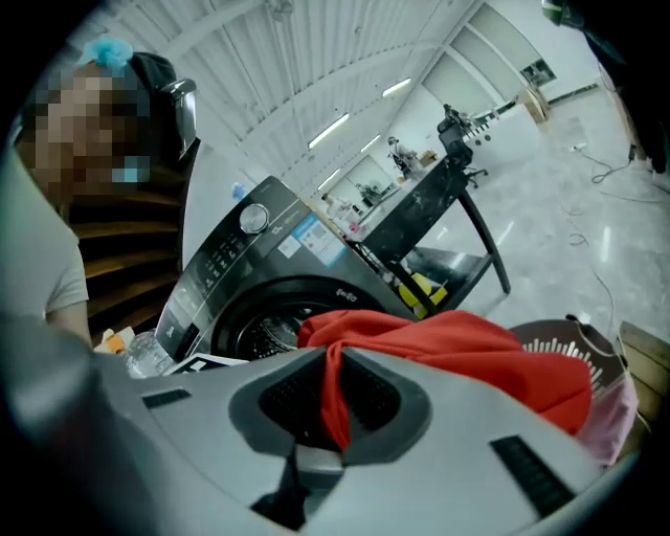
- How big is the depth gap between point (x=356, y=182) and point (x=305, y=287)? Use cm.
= 379.5
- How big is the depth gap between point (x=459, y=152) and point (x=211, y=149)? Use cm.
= 49.2
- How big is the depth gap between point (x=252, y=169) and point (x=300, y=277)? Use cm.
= 125.3
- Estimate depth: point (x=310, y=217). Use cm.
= 33.0
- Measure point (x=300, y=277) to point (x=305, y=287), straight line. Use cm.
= 2.4
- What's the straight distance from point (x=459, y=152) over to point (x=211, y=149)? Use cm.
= 322.4
